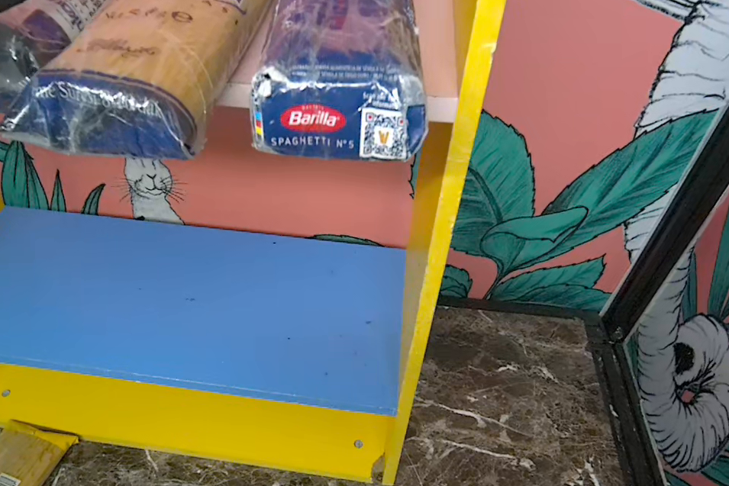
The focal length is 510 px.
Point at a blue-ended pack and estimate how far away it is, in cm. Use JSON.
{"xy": [340, 85], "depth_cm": 20.0}
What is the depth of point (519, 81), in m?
0.547
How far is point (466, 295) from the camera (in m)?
0.765
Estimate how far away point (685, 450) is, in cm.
59.4
